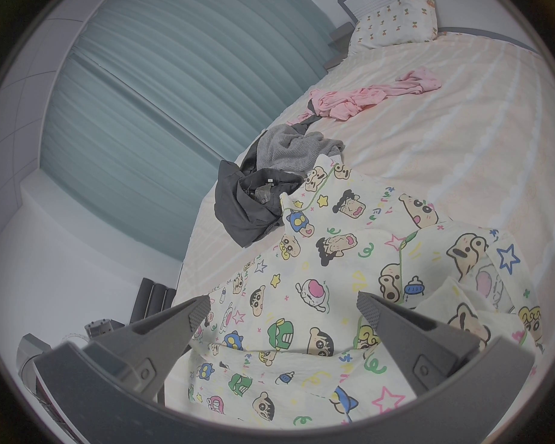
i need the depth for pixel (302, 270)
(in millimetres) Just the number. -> 231
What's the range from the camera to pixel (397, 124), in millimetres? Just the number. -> 218
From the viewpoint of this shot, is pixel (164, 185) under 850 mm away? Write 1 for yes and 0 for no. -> 0
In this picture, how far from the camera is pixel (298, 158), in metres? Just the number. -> 0.317
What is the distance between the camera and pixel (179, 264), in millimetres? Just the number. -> 2117
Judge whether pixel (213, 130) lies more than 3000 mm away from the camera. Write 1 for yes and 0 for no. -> 0
